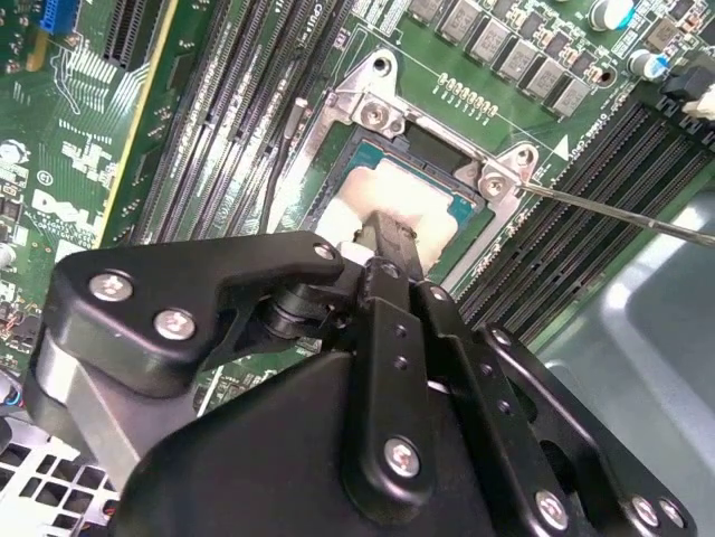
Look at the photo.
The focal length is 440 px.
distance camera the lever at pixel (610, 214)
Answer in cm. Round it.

Roughly 11 centimetres.

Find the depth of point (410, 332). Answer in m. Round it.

Approximately 0.09 metres.

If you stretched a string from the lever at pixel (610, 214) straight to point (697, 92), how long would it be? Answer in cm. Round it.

Around 5 centimetres, point to point.

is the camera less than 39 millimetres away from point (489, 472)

no

